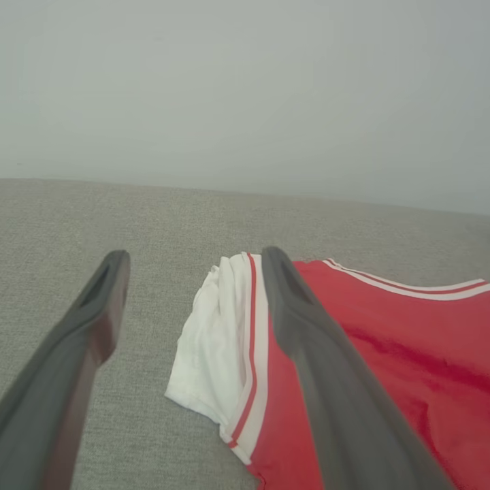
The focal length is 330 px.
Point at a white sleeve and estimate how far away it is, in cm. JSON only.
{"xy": [208, 373], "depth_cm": 21.5}
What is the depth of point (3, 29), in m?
0.506
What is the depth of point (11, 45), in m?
0.519
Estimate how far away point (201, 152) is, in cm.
61.1
